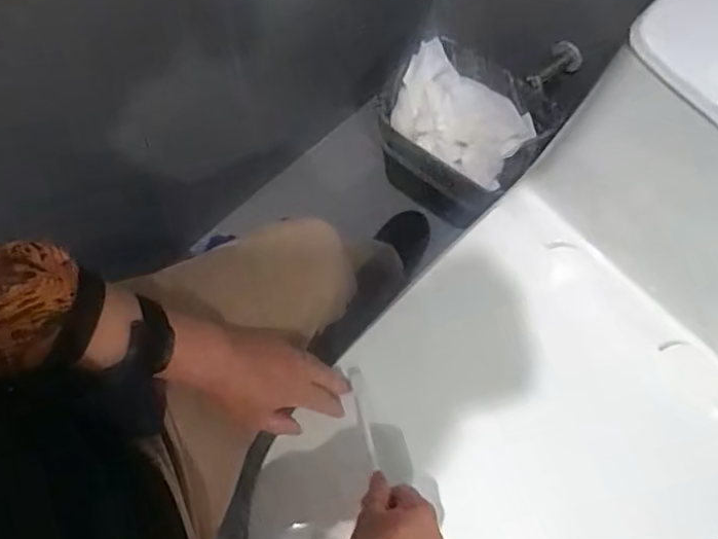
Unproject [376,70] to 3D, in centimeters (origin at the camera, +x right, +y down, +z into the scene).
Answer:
(2.4, -28.9, 89.1)

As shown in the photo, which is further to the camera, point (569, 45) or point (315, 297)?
point (569, 45)

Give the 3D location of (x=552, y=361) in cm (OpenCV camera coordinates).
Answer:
(19.7, 9.5, 64.6)

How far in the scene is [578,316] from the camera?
661 mm

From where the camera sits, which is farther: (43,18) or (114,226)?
(114,226)

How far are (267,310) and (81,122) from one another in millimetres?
319

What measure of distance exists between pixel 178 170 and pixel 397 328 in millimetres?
373

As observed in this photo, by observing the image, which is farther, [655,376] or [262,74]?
[262,74]

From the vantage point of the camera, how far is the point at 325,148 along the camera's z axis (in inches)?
44.49

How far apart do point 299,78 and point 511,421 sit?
50.4 centimetres

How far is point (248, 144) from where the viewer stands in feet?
2.806

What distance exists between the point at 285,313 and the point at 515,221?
27.1 centimetres

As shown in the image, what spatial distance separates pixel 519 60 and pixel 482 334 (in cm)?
50.0

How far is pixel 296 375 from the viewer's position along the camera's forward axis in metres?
0.541

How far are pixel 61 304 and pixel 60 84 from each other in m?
0.367

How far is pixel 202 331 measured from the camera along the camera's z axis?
493 millimetres

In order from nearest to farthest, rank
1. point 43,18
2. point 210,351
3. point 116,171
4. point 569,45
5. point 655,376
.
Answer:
1. point 210,351
2. point 43,18
3. point 655,376
4. point 116,171
5. point 569,45

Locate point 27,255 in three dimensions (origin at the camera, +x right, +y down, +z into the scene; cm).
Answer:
(-19.5, -0.8, 34.4)

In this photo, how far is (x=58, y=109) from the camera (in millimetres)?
640

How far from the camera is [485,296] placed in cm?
66.3

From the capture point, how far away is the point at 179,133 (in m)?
0.749

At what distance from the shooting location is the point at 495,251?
664 mm

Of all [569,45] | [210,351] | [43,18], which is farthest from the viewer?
[569,45]
